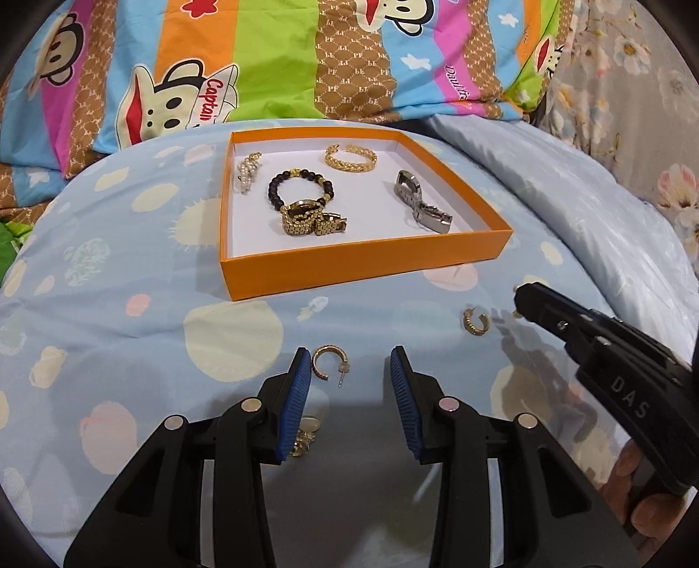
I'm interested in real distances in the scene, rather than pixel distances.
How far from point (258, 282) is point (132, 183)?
227 millimetres

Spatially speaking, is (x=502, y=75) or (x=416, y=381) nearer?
(x=416, y=381)

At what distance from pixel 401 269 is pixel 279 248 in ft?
0.27

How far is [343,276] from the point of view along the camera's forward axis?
156mm

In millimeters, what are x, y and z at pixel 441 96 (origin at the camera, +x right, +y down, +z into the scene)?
(187, -384, 432)

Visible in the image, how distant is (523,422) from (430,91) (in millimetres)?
576

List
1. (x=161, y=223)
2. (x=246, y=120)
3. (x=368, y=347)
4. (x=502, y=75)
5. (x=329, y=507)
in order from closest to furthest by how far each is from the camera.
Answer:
(x=329, y=507)
(x=368, y=347)
(x=161, y=223)
(x=246, y=120)
(x=502, y=75)

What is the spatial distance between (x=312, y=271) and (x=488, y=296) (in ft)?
0.41

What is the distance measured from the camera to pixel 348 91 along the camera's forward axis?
36.4 cm

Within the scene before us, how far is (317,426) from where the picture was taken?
10.7 cm

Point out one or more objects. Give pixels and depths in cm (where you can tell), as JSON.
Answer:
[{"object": "gold hoop earring", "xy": [328, 365]}, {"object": "black bead bracelet", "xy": [301, 186]}, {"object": "colourful monkey-print quilt", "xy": [270, 61], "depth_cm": 31.4}, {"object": "gold watch", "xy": [312, 219], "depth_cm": 18.1}, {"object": "orange tray", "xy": [362, 267], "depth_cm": 15.6}, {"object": "gold bracelet", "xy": [350, 156]}]

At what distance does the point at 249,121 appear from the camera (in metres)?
0.33

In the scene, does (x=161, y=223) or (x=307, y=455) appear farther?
(x=161, y=223)

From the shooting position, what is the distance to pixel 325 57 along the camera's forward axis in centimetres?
35.2

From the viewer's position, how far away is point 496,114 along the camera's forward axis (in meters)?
0.52

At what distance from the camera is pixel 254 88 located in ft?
1.10

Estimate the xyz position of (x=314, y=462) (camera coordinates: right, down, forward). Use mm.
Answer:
(-15, 77, 97)

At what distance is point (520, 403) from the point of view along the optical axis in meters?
0.12
